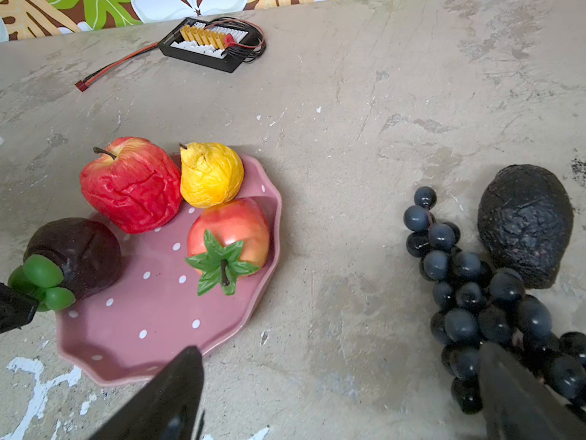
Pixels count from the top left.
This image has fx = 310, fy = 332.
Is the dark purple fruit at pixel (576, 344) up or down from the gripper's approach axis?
Down.
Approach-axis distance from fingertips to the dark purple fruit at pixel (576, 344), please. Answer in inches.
2.1 inches.
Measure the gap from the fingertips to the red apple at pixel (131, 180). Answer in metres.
0.229 metres.
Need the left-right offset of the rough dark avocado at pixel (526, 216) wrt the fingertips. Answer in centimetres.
Right by 12.1 centimetres.
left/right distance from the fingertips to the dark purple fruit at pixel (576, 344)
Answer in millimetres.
Right by 127 millimetres.
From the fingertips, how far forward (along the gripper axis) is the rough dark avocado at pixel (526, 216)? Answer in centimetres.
11.1 centimetres.
